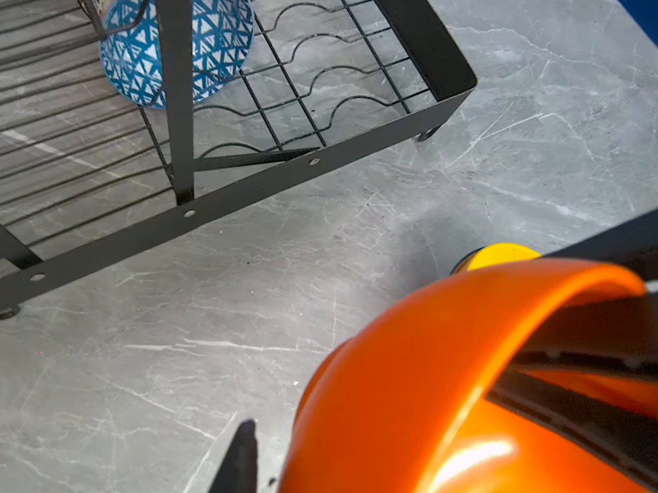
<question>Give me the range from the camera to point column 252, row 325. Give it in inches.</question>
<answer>around 12.4 inches</answer>
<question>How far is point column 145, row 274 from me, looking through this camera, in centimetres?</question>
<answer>around 30.6 centimetres</answer>
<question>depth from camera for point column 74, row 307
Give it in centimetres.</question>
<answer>around 28.7 centimetres</answer>
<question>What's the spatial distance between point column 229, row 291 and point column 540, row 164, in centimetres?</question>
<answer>around 32.5 centimetres</answer>
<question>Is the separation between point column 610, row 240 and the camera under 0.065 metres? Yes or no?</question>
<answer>no</answer>
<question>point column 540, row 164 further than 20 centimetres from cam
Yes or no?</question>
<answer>yes</answer>
